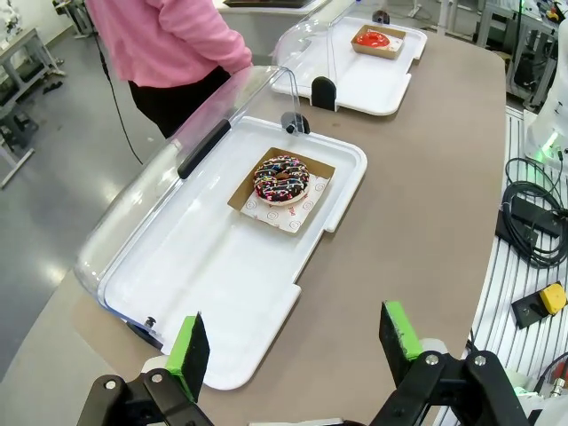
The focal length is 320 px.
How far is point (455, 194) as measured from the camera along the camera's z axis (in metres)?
0.514

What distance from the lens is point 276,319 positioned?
41.9 cm

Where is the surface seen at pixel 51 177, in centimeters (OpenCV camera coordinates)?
(-188.1, -32.7, 210.2)

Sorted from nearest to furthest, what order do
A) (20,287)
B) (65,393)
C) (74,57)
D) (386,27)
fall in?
(386,27)
(65,393)
(20,287)
(74,57)

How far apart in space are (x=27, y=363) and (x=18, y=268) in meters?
0.717

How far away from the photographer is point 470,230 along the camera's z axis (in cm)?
47.4

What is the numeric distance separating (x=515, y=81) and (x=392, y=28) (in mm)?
1892

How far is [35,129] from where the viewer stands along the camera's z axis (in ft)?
8.497

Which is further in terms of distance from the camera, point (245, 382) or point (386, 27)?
point (386, 27)

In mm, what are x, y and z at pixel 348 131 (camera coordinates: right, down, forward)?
(129, -172, 620)

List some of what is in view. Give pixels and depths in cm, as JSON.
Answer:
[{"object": "chocolate sprinkled donut", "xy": [281, 177], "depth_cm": 52.2}]

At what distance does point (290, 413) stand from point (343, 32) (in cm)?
96.1

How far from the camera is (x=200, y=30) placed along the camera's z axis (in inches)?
21.49

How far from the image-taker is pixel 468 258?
1.474ft

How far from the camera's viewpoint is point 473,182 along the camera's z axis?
1.716 ft

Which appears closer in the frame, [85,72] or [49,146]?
[49,146]

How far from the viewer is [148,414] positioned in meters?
0.086

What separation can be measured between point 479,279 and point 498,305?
185mm
